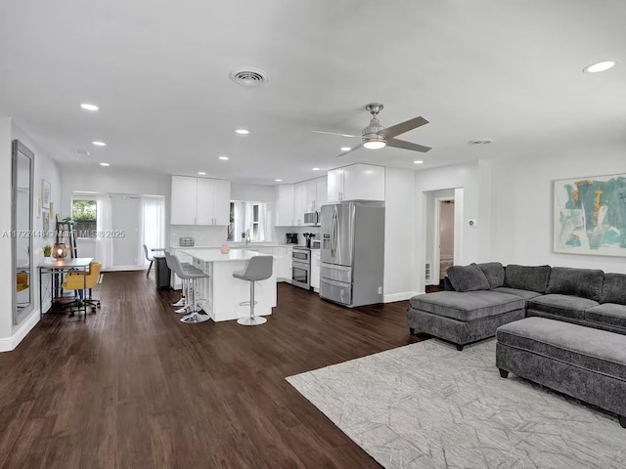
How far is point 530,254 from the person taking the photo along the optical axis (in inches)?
206

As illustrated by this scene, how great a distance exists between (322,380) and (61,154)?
5609mm

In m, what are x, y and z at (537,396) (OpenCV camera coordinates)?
(1.90, 1.37, 2.81)

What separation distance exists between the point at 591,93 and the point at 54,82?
14.6ft

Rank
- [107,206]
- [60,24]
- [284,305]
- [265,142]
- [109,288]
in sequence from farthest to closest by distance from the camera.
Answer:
[107,206] > [109,288] > [284,305] > [265,142] > [60,24]

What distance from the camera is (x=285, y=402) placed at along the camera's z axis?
8.75 feet

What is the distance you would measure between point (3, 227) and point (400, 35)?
14.5ft

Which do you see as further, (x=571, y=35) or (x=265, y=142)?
(x=265, y=142)

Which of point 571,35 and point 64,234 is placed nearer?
point 571,35

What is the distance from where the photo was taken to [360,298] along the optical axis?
5.91 m

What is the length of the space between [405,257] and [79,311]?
5747 mm

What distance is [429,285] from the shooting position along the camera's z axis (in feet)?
26.2

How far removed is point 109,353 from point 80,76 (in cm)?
276

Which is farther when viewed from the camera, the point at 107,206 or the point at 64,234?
the point at 107,206

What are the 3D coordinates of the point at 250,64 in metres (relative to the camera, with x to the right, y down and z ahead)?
(-0.44, -1.21, 2.36)

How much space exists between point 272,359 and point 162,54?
9.49 ft

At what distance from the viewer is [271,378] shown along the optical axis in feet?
10.1

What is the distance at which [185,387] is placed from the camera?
9.44ft

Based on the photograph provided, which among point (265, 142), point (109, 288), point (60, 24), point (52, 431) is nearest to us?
point (60, 24)

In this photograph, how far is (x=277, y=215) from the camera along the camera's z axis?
348 inches

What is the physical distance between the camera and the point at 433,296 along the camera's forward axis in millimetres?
4234

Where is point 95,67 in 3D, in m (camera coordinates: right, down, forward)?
(-1.59, -1.22, 2.42)

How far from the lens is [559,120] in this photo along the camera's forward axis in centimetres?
349
